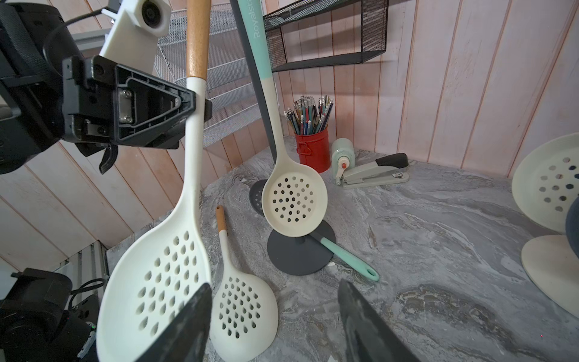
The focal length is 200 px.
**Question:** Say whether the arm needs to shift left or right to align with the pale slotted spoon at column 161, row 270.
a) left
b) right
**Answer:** a

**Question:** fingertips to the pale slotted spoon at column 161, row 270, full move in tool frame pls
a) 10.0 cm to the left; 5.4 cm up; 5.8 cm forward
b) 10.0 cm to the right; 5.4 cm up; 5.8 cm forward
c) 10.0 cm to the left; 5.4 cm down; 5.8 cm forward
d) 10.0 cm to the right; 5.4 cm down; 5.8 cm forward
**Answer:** c

